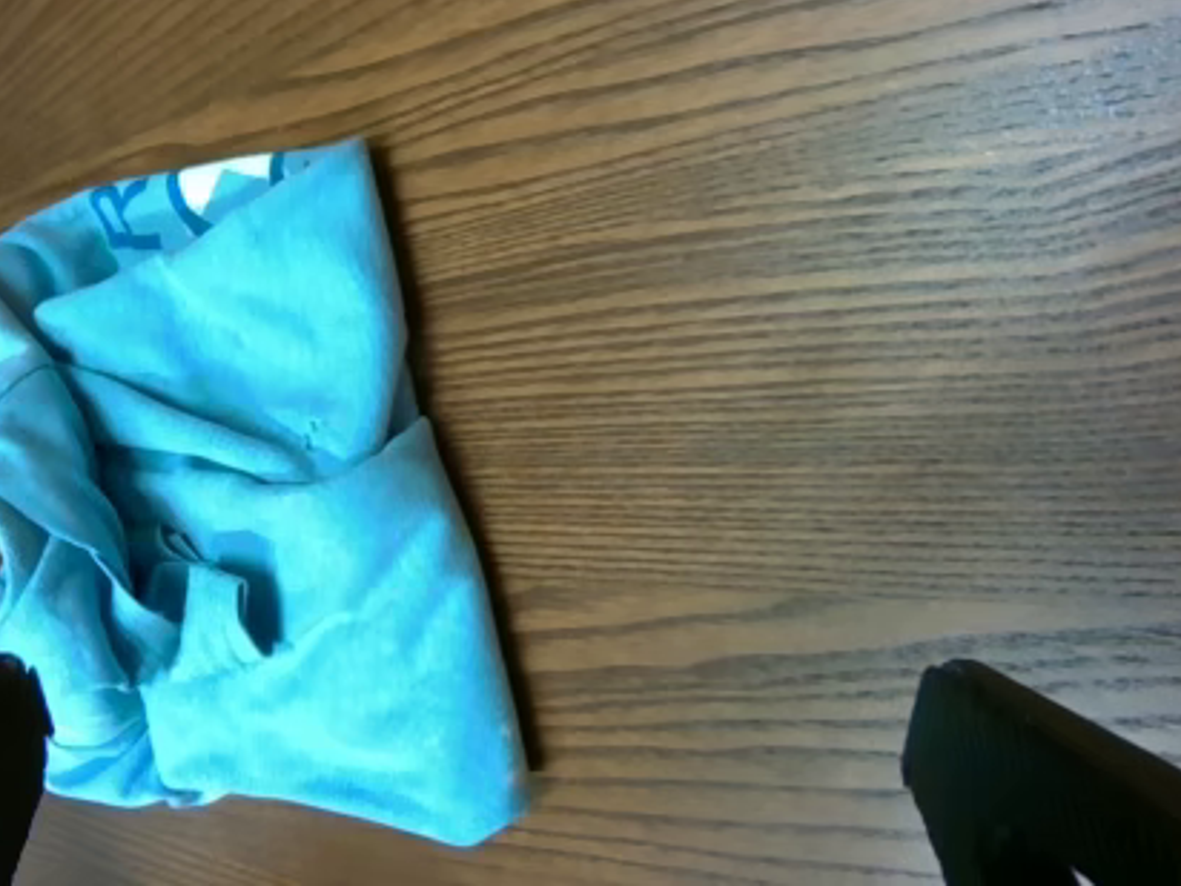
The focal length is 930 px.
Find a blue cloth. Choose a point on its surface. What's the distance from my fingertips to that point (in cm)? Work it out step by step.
Where the fingertips would meet: pixel (474, 708), depth ≈ 9.5 cm
Blue cloth: pixel (233, 597), depth ≈ 27.7 cm
Forward = object depth − fingertip depth = 27.7 − 9.5 = 18.2 cm
Right of the fingertips ≈ -7.2 cm
Down from the fingertips ≈ 3.4 cm
Total distance = √(forward² + right² + down²) = √(18.2² + (-7.2)² + 3.4²) = 19.9 cm
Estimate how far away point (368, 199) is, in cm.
26.1
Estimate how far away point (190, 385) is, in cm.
29.3
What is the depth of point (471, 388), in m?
0.268
